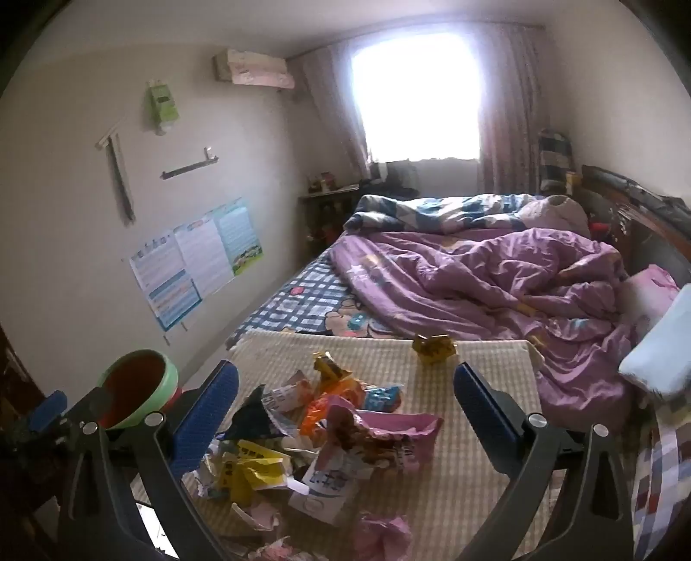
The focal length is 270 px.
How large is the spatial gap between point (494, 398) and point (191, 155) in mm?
2101

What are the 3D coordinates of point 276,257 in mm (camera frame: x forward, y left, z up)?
(2482, 670, 325)

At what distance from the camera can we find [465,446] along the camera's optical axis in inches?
9.62

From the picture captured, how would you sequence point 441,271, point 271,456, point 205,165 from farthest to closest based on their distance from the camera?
1. point 205,165
2. point 441,271
3. point 271,456

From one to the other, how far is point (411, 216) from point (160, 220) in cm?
162.5

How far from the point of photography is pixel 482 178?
2195mm

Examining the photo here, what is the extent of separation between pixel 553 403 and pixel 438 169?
2476 mm

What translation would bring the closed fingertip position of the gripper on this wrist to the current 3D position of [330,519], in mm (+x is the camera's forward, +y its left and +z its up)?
(47, 16, -173)

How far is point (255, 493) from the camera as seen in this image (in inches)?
8.70

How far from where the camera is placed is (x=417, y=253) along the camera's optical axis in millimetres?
1283

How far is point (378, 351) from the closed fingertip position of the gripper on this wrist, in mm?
298

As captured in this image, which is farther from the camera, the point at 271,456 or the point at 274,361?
the point at 274,361

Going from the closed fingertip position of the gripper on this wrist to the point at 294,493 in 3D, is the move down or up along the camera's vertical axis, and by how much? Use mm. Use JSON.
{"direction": "down", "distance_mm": 164}

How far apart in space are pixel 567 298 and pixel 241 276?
215.9cm

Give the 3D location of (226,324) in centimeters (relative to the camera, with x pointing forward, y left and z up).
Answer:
(193.8, 94.9, -26.1)

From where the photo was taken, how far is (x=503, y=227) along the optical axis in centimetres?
126.3

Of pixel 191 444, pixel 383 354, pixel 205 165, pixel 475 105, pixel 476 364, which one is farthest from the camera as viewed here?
pixel 475 105

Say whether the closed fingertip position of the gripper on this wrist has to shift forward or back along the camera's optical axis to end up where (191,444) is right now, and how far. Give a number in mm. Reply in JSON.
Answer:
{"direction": "back", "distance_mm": 64}

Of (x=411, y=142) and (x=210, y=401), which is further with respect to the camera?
(x=411, y=142)

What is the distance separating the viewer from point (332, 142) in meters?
2.611

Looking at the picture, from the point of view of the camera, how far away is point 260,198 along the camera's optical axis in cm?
222.1

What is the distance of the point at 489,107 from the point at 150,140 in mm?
2785

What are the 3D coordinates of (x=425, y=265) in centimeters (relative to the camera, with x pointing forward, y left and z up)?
(116.3, -35.8, 11.8)

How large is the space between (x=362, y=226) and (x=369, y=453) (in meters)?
1.633

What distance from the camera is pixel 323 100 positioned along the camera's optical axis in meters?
2.327

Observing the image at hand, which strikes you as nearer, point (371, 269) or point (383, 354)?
point (383, 354)

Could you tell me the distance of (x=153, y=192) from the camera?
4.215ft
